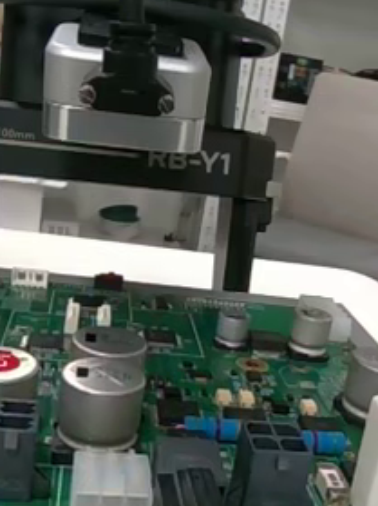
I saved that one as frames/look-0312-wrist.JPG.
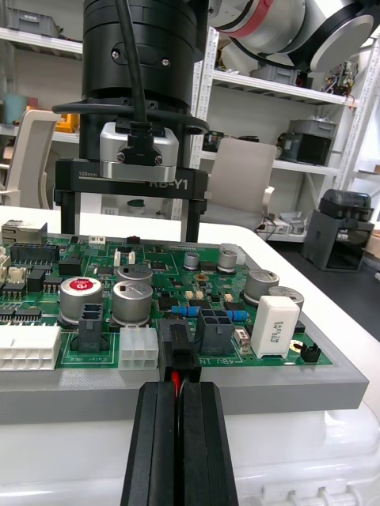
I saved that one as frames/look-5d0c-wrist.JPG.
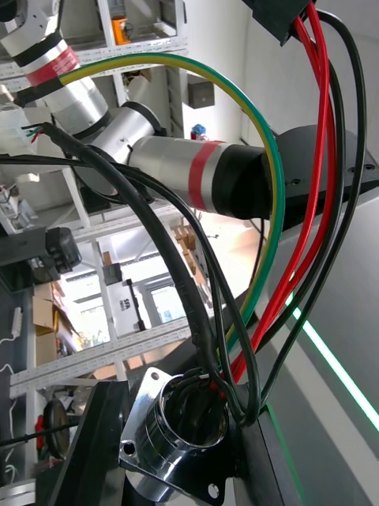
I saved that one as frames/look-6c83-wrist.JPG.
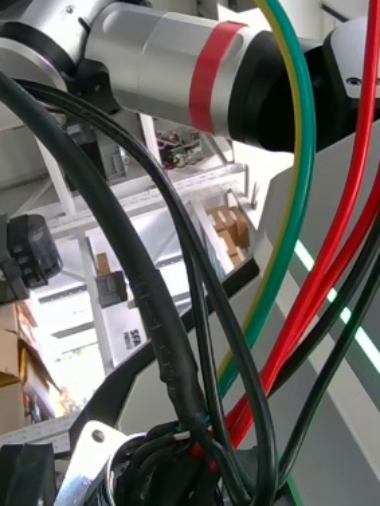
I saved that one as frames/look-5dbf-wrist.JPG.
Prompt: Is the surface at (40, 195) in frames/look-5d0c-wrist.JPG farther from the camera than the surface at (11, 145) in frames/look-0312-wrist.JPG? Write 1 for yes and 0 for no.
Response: 1

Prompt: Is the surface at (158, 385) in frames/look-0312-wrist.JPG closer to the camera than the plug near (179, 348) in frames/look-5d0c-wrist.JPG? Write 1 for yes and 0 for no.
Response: 0

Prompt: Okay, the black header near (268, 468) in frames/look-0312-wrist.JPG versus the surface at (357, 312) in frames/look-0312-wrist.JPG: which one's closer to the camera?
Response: The black header near (268, 468) in frames/look-0312-wrist.JPG.

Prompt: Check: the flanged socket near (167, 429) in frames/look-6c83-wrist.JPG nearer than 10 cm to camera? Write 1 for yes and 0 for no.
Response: 1

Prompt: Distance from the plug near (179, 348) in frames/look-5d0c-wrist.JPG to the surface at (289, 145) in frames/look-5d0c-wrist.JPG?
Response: ~300.3 cm.

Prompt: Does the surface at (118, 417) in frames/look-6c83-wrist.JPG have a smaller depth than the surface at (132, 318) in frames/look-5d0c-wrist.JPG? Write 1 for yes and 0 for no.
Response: 1

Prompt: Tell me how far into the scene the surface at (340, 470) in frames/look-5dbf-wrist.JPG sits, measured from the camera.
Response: ~17.0 cm.

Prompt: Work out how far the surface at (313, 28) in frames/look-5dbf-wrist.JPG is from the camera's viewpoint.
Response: ~311.3 cm.

